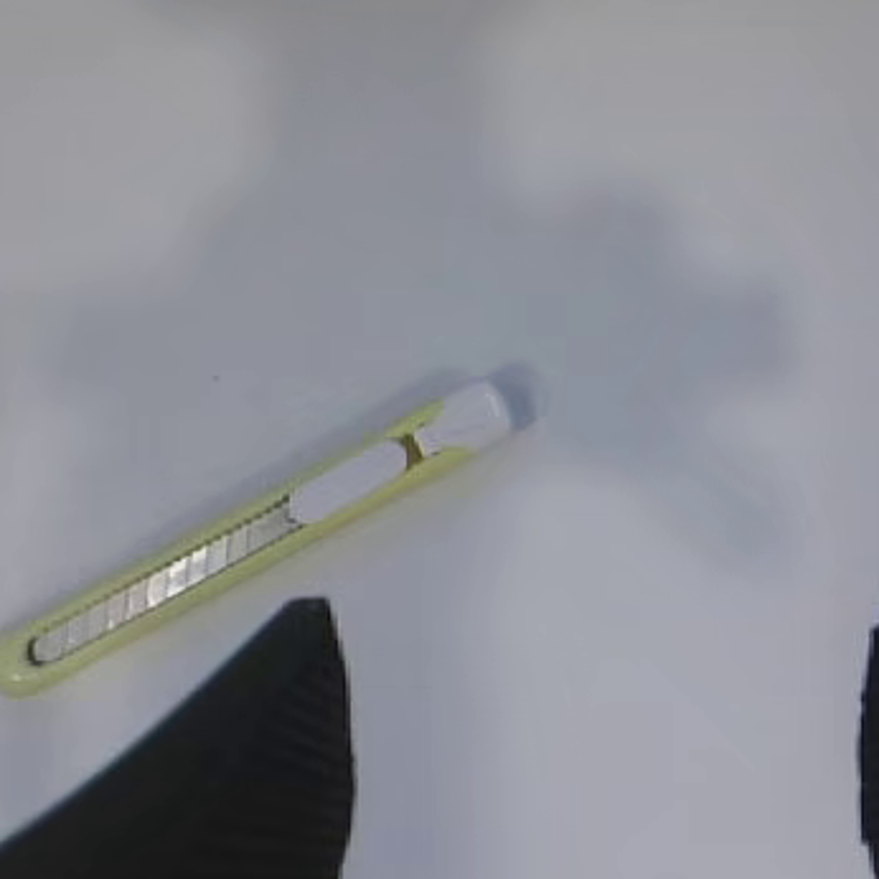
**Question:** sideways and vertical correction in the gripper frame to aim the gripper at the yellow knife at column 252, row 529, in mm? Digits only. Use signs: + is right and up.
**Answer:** [-75, -75]

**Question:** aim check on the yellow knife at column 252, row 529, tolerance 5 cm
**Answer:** no

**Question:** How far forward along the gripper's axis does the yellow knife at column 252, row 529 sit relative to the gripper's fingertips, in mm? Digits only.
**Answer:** 140

